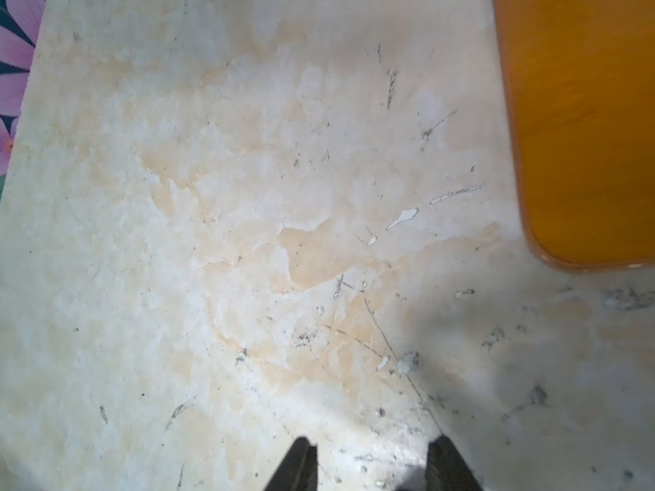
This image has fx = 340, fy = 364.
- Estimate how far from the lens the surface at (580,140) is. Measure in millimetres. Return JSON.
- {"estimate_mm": 105}
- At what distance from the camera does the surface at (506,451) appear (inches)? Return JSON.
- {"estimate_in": 4.4}
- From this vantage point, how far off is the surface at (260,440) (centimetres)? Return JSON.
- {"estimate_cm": 16.3}
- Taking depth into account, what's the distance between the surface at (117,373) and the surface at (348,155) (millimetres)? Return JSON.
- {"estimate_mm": 192}
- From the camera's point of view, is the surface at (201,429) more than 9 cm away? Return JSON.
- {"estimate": true}
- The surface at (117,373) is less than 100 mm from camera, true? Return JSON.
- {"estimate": false}
